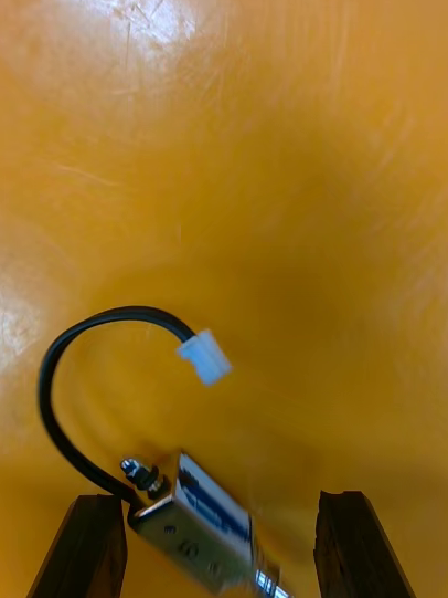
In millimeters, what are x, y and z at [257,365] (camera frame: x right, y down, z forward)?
(7, 14, 93)

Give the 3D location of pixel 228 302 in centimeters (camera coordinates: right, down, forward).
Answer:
(0.1, 0.1, 8.8)

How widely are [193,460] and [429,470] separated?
0.057m

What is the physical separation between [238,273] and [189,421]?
0.118 ft

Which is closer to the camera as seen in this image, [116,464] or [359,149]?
[359,149]

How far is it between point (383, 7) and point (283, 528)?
0.113m

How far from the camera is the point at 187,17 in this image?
0.071 meters

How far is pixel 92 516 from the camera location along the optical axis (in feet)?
0.292

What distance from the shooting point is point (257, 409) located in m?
0.096

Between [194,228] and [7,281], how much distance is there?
39mm

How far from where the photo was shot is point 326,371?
94 mm

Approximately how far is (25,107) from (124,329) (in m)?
0.044

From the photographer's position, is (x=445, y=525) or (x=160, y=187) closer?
(x=160, y=187)

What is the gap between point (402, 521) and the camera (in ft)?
0.357

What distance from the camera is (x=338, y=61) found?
0.074 m

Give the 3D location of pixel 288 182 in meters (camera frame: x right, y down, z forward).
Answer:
(0.012, -0.021, 0.080)

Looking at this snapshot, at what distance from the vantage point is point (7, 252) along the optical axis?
3.28 inches

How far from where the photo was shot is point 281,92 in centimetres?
7.5

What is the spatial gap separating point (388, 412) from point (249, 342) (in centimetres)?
3.7

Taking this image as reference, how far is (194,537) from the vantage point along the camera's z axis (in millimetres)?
91
